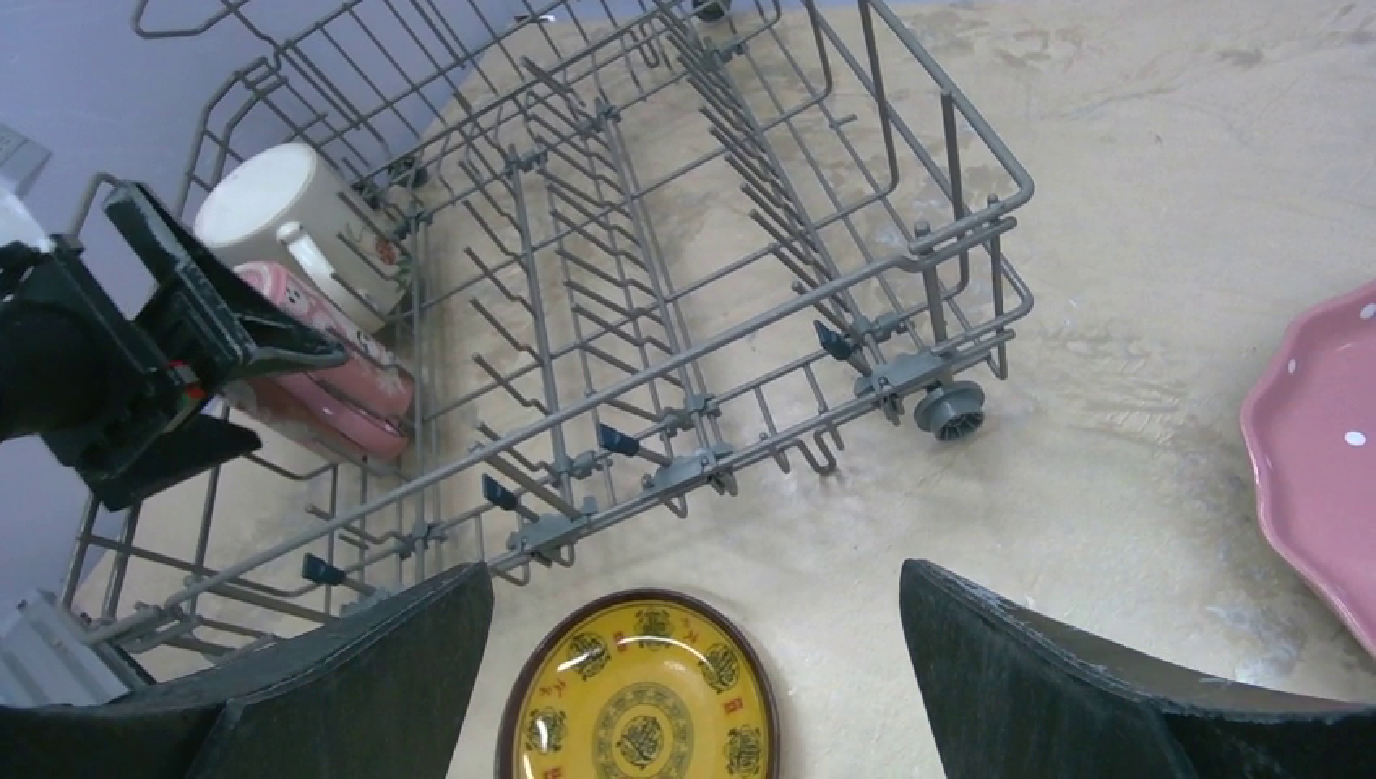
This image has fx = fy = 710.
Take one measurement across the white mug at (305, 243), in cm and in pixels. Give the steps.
Real span ~ 15.5 cm
Edge pixels: (233, 171), (383, 321)
Span in the image = sqrt((383 - 233)**2 + (321 - 171)**2) = 212 px
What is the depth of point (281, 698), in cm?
7.2
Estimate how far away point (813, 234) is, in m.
0.465
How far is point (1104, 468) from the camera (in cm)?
34.1
